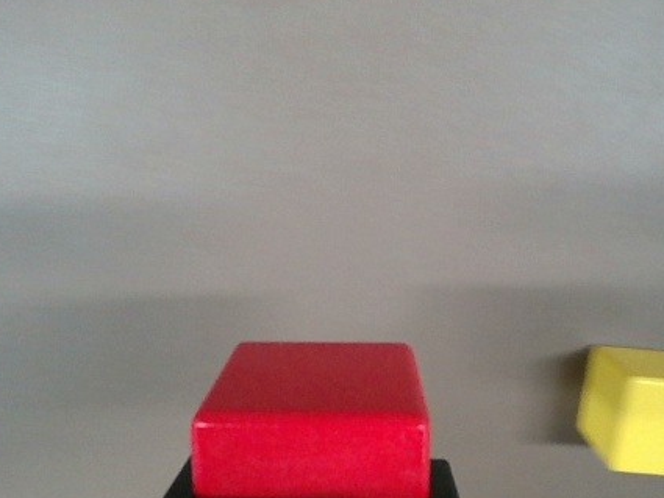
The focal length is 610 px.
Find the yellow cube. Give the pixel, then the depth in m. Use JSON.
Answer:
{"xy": [653, 412], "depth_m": 0.281}

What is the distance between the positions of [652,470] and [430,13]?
0.828ft

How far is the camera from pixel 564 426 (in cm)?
33.4

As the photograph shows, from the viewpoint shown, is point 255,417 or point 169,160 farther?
point 169,160

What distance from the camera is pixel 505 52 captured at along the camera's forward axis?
30.6 centimetres

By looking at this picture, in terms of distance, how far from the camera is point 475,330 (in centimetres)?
33.0

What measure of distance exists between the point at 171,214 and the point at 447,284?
0.505ft

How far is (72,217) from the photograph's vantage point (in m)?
0.334

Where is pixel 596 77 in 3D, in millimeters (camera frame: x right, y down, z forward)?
(134, -87, 305)

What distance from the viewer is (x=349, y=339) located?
0.336 metres

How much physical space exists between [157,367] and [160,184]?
10.3cm

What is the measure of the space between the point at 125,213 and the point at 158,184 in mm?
24

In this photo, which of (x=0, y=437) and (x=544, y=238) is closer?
(x=544, y=238)

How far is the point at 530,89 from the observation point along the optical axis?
0.308m

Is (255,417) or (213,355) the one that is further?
(213,355)

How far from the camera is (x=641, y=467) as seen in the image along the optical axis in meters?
0.285

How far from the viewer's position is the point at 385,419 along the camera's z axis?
12.5 centimetres

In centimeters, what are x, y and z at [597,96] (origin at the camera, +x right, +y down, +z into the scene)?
(13.5, -7.8, 30.6)

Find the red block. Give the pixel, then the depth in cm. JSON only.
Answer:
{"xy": [310, 442], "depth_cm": 12.6}
